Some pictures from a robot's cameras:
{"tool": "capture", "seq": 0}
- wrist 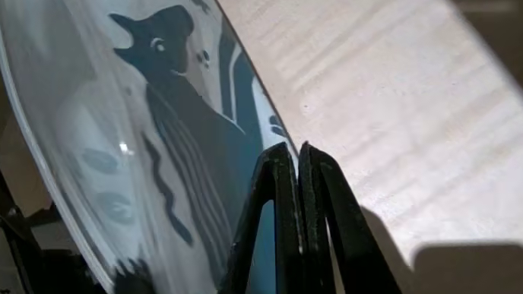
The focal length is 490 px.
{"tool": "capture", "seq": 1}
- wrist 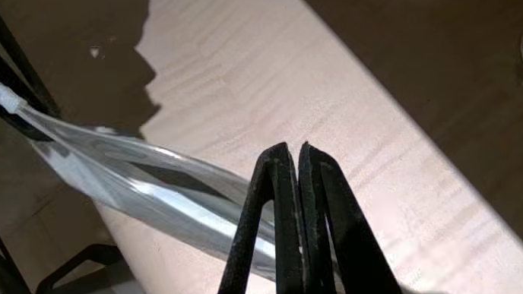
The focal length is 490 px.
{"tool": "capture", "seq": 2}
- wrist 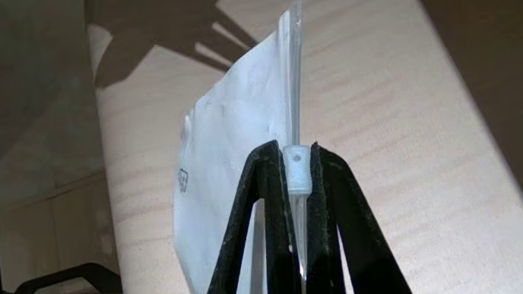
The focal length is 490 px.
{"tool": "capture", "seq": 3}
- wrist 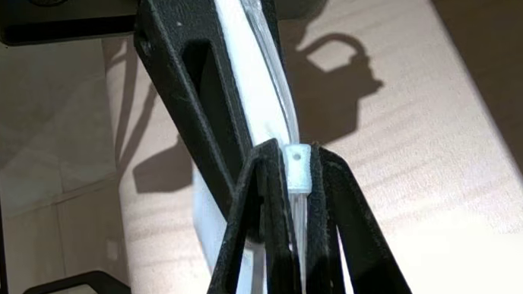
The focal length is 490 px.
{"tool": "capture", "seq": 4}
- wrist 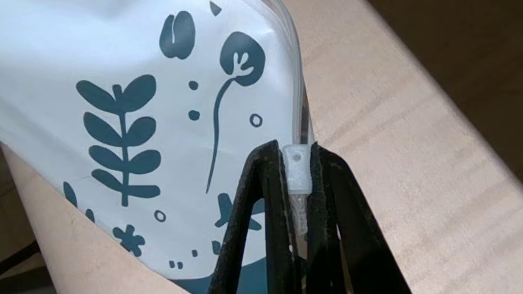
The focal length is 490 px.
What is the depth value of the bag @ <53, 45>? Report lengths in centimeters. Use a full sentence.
The estimated depth of the bag @ <53, 45> from the camera is 15.3 centimetres.
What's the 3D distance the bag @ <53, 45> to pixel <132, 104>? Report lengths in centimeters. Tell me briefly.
Going straight from the bag @ <53, 45> to pixel <132, 104> covers 3.2 centimetres.
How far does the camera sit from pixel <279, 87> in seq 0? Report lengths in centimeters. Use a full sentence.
The distance between the lens and pixel <279, 87> in seq 0 is 22.9 centimetres.
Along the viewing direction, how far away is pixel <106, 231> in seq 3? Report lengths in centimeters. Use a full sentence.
The camera is separated from pixel <106, 231> in seq 3 by 108.5 centimetres.
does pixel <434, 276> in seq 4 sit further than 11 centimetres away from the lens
Yes.
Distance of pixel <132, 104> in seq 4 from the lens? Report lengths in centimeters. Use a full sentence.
From where the picture was taken, pixel <132, 104> in seq 4 is about 15.1 centimetres away.
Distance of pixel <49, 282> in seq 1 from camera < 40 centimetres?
No.
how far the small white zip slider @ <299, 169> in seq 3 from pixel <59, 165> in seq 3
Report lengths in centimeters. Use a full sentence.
The actual distance between the small white zip slider @ <299, 169> in seq 3 and pixel <59, 165> in seq 3 is close to 119.6 centimetres.
